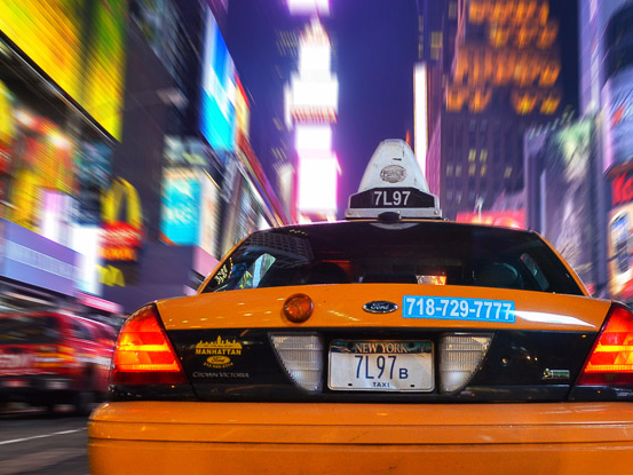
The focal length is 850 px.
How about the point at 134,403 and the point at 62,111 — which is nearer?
the point at 134,403

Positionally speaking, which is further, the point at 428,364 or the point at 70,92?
the point at 70,92

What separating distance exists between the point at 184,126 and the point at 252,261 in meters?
55.9

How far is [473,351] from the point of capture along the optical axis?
2.70 metres

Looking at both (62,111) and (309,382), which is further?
(62,111)

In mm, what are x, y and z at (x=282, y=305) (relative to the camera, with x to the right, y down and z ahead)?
(-108, 220, 2803)

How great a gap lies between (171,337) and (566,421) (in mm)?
1316

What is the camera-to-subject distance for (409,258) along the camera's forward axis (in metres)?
3.77

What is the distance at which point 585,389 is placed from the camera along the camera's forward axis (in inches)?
107

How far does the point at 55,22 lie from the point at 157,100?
1995cm

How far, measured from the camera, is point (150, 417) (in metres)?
2.76

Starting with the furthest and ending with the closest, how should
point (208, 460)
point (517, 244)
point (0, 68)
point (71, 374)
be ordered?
point (0, 68), point (71, 374), point (517, 244), point (208, 460)

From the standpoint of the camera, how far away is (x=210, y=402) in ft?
9.04

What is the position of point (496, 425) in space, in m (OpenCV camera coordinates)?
(0.55, 0.57, 2.55)

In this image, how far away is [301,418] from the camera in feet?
8.56

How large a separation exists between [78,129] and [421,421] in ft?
105

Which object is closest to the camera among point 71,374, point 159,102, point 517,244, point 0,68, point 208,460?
point 208,460

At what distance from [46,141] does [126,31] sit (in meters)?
11.5

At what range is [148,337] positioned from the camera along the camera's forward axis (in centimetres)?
295

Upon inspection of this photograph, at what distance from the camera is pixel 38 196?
93.2 feet

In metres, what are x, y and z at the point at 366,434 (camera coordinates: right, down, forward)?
(0.15, 0.59, 2.54)

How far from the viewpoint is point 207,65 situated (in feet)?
211

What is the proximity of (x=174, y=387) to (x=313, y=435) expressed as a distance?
534 millimetres
